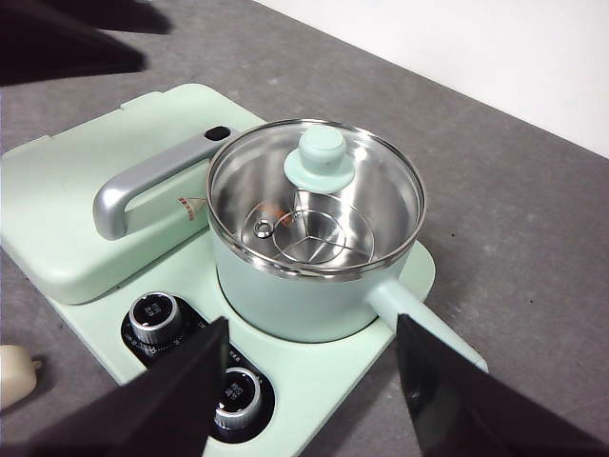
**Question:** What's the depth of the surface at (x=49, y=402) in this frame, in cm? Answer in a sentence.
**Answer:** The camera is separated from the surface at (x=49, y=402) by 33.0 cm.

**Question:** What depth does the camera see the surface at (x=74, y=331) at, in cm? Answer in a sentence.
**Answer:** The z-distance from the camera to the surface at (x=74, y=331) is 32.1 cm.

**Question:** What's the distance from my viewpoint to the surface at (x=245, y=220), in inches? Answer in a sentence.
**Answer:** The surface at (x=245, y=220) appears at a camera distance of 12.9 in.

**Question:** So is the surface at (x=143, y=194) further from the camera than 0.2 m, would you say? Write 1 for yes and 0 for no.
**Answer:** 1

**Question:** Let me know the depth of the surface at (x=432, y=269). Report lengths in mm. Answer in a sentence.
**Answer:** The camera is separated from the surface at (x=432, y=269) by 382 mm.

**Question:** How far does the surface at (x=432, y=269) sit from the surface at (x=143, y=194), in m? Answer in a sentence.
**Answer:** The vector from the surface at (x=143, y=194) to the surface at (x=432, y=269) has a length of 0.253 m.

